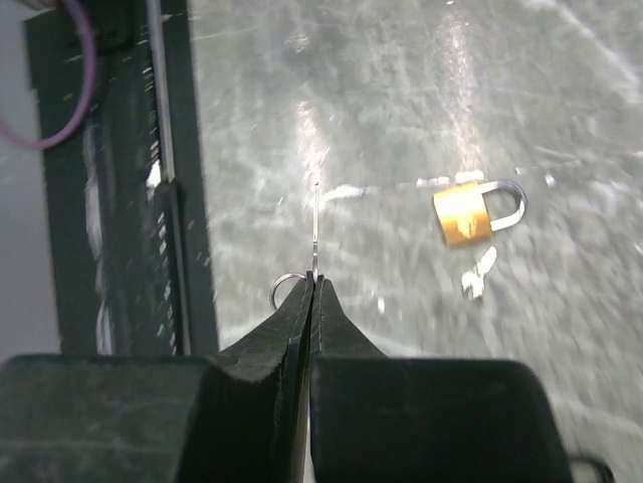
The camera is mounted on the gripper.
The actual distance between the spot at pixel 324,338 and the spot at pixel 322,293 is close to 36 millimeters.
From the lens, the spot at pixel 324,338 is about 88 millimeters away.
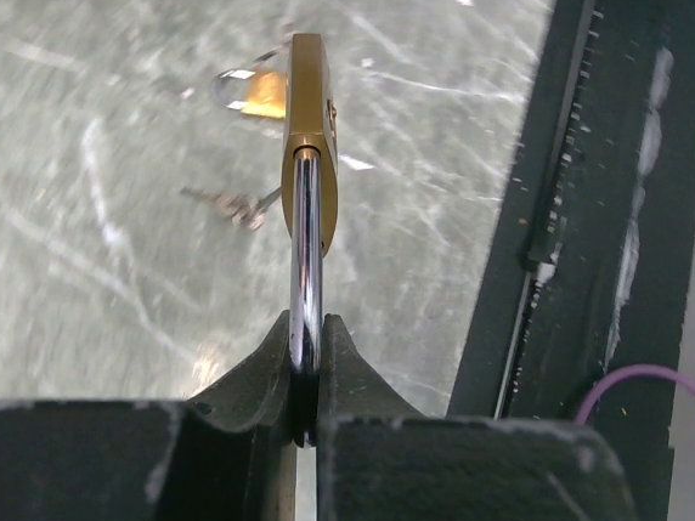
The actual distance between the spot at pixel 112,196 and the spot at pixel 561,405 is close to 355 millimeters.
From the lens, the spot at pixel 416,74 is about 386 millimeters away.
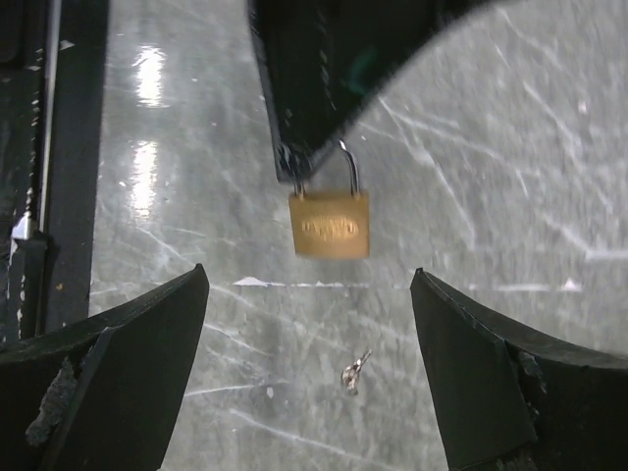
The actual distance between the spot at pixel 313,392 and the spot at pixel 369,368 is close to 50 millimeters.
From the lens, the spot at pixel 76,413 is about 72 millimeters away.
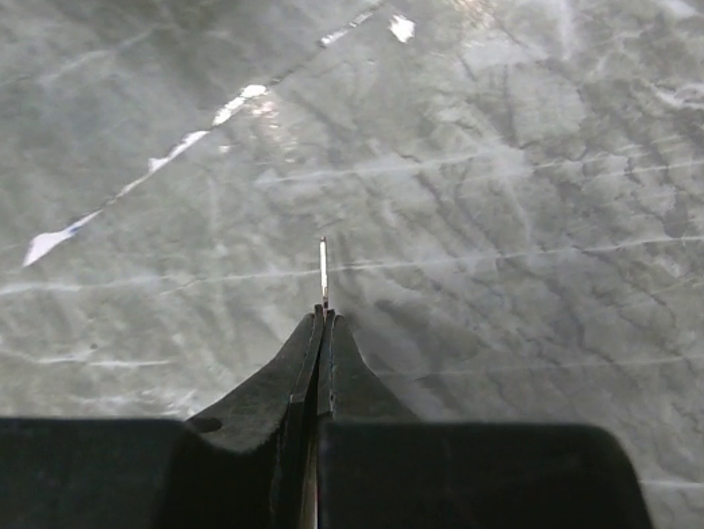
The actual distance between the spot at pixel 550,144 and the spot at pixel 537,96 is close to 13 millimeters.
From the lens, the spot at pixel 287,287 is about 167 millimeters away.
